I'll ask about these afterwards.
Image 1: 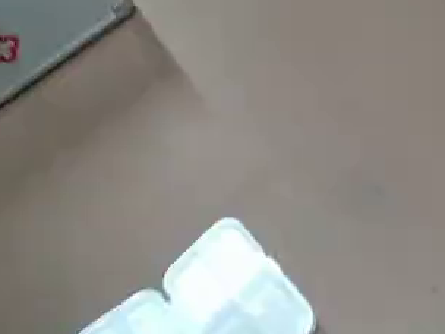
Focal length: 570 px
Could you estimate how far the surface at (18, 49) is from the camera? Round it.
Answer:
roughly 21 inches
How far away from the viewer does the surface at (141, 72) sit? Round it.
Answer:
roughly 22 inches
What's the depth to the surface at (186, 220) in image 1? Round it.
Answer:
roughly 18 inches
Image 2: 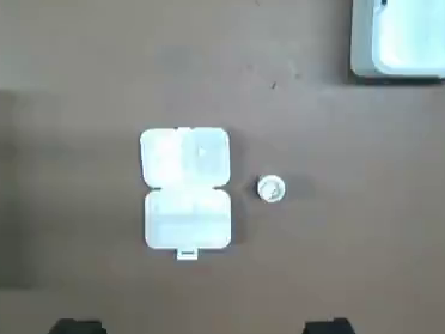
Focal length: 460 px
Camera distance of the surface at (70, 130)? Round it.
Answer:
roughly 24 inches
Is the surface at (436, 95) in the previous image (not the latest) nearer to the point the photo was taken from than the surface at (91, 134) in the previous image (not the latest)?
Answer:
yes
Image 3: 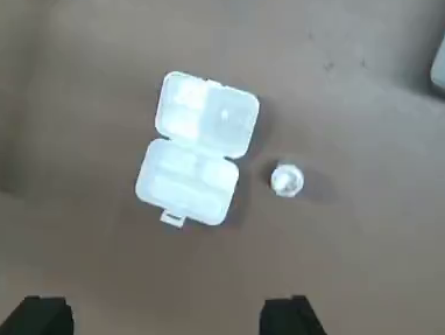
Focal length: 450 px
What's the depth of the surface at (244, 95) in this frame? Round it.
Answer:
roughly 19 inches
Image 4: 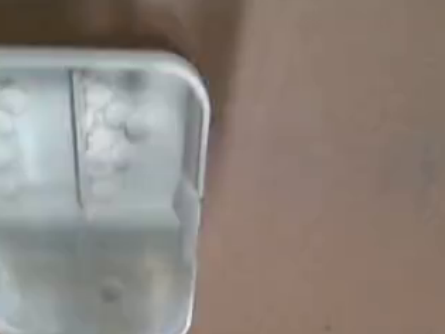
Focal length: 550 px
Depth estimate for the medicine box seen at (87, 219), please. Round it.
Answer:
roughly 7 inches
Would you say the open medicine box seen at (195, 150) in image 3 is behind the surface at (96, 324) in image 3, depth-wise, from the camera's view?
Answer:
no
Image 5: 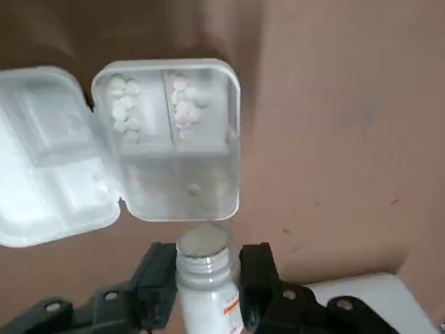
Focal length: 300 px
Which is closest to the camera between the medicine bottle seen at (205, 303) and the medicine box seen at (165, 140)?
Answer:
the medicine bottle
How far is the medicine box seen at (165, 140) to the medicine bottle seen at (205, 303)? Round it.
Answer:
roughly 4 inches
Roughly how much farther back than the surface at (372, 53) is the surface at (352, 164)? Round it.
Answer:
roughly 2 inches
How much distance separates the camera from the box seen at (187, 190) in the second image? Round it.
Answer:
roughly 23 inches
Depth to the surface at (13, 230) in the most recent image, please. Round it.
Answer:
roughly 8 inches
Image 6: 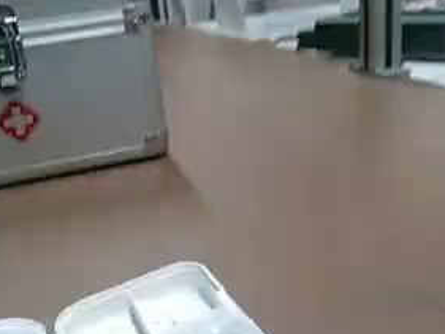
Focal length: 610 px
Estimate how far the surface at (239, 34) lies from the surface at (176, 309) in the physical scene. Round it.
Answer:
roughly 51 inches
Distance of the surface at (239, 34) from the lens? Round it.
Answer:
roughly 59 inches
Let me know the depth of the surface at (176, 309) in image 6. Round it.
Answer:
roughly 11 inches
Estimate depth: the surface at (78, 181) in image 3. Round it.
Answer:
roughly 22 inches
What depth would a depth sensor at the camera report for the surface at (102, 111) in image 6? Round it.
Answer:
roughly 21 inches
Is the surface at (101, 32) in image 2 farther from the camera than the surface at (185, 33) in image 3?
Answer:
yes
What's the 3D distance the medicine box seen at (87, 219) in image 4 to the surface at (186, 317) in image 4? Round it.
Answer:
roughly 2 inches
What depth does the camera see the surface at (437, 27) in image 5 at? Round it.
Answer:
roughly 7 inches
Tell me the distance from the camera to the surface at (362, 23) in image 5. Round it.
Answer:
roughly 6 inches
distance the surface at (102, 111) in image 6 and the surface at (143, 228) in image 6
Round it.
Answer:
roughly 6 inches
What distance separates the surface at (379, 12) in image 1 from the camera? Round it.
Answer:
roughly 20 inches
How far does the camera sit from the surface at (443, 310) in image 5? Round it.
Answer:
roughly 18 inches
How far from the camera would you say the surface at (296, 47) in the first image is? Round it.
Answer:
roughly 20 inches
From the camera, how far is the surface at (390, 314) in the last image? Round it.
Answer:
roughly 11 inches
